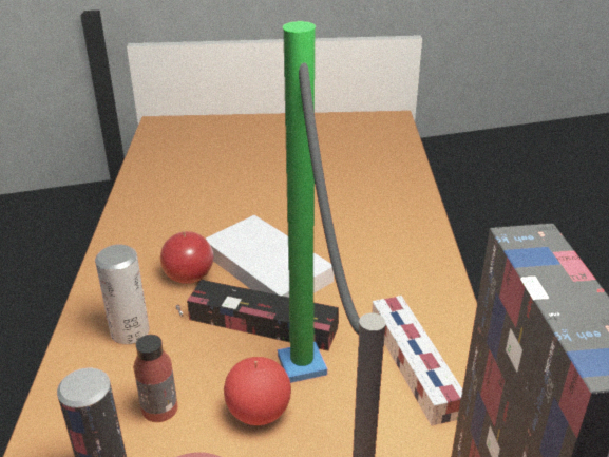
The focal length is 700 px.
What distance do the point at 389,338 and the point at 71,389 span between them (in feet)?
1.340

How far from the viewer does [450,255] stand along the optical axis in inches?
43.30

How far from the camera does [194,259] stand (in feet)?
3.286

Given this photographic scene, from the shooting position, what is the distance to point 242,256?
1.046 m

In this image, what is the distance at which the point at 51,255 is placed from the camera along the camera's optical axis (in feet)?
8.756

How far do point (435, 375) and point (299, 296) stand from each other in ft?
0.615

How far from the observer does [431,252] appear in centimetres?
110.7

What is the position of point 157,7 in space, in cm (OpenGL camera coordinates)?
(-59.2, 89.1, -279.7)

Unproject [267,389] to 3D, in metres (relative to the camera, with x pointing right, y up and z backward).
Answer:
(-0.042, -0.180, -0.785)

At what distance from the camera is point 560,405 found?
48.8 centimetres

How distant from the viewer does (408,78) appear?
150.0 cm

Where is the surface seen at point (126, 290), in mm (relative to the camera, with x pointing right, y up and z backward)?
(-227, -79, -881)

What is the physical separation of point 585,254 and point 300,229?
85.41 inches

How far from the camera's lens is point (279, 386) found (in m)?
0.793

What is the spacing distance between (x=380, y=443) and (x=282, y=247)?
359 mm

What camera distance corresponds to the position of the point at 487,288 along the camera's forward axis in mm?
612

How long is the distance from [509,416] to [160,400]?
0.403 meters
